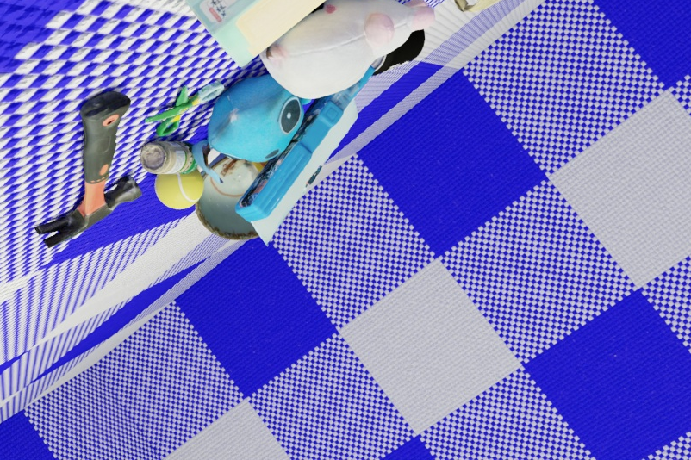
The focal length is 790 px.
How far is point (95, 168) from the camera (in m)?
0.799
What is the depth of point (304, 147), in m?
1.024
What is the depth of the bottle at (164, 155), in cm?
95.2
